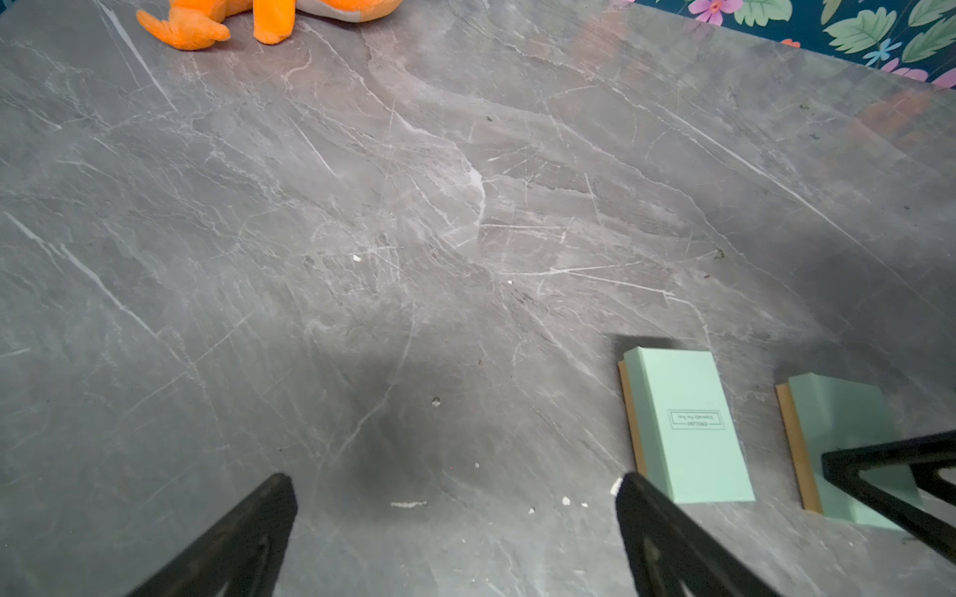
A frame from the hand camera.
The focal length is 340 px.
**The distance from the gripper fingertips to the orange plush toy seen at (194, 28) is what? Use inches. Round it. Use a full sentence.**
From the fingertips, the distance to the orange plush toy seen at (194, 28) comes to 14 inches.

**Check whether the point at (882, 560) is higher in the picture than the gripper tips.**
No.

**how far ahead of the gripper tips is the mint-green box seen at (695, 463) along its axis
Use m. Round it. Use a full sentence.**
The approach-axis offset between the TCP and the mint-green box seen at (695, 463) is 0.06 metres.

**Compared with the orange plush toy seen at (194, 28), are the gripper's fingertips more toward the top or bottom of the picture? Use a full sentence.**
The gripper's fingertips are nearer the bottom of the picture than the orange plush toy seen at (194, 28).

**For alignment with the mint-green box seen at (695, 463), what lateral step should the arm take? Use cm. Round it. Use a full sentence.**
Lining my fingers up with the mint-green box seen at (695, 463) takes a sideways move of 13 centimetres to the right.

